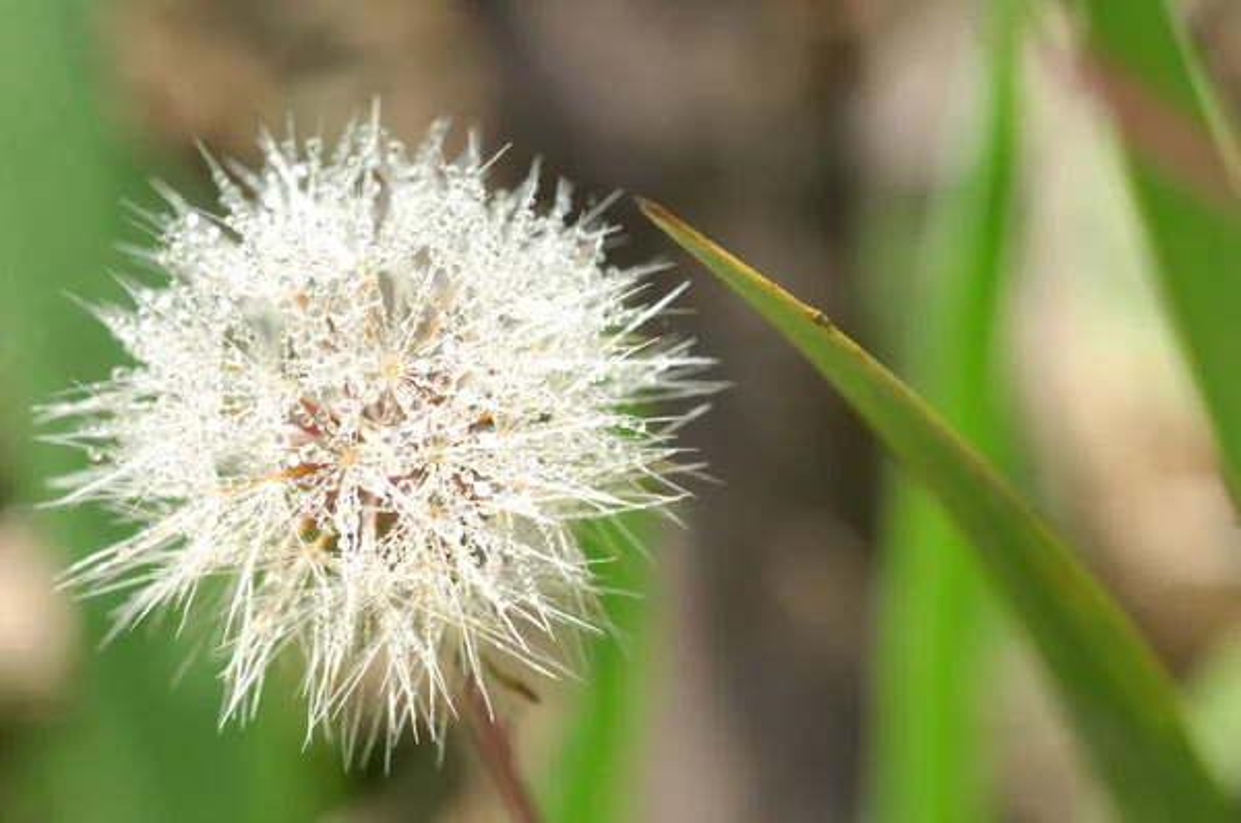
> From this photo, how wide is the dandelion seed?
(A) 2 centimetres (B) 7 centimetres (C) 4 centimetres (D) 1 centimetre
C
